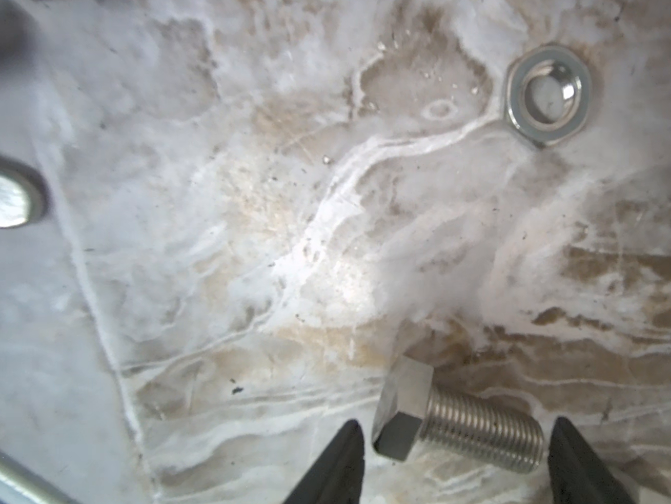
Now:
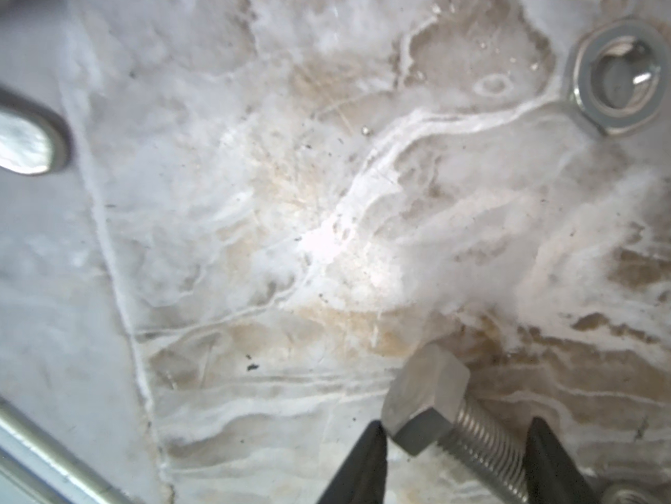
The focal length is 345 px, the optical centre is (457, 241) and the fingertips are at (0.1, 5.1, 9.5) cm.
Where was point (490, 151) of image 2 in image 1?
[442, 168]
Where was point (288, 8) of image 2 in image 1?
[246, 55]
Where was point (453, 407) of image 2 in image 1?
[422, 403]
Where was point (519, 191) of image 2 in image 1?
[472, 203]
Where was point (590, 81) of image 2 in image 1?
[523, 101]
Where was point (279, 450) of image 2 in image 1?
[269, 468]
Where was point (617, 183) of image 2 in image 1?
[559, 188]
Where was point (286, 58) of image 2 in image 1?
[247, 100]
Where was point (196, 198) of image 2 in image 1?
[171, 236]
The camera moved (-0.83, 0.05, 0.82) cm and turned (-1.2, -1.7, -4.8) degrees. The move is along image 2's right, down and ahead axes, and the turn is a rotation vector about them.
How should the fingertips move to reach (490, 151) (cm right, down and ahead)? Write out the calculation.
Match in image 1: (442, 168)
Lens distortion: small
With the camera's turn undone = (442, 168) rotated by (1.2, 1.7, 4.8) degrees = (459, 160)
Shift in x = 459 - 490 = -31 px
Pixels from centre = 459 - 457 = 2 px
Depth = (focal length × move right - pixels from centre × move ahead) / shift = (345 × (-0.83) - 2 × 0.82) / (-31) = (-286.35 - 1.64) / (-31) = -287.99 / (-31) = 9.3 cm
Right of the camera = (x - centre x) × depth / focal length = (490 - 457) × 9.3 / 345 = 0.9 cm
Down from the camera = (y - centre y) × depth / focal length = (151 - 241) × 9.3 / 345 = -2.4 cm
Offset = (right, down, depth) - fingertips = (0.9, -2.4, 9.3) - (0.1, 5.1, 9.5) = (0.8, -7.5, -0.2) cm
If I closed now, would that point be between the fingertips? no
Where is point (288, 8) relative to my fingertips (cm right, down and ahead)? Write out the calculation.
Match in image 1: (246, 55)
Lens distortion: small
With the camera's turn undone = (246, 55) rotated by (1.2, 1.7, 4.8) degrees = (274, 32)
Shift in y = 32 - 8 = 24 px
Pixels from centre = 32 - 241 = -209 px
Depth = (focal length × move down - pixels from centre × move ahead) / shift = (345 × 0.05 - (-209) × 0.82) / 24 = (17.25 - (-171.38)) / 24 = 188.63 / 24 = 7.9 cm
Right of the camera ≈ -3.8 cm
Down from the camera ≈ -4.9 cm
Offset = (right, down, depth) - fingertips = (-3.8, -4.9, 7.9) - (0.1, 5.1, 9.5) = (-3.9, -10.0, -1.6) cm
If I closed now, would that point be between the fingertips? no
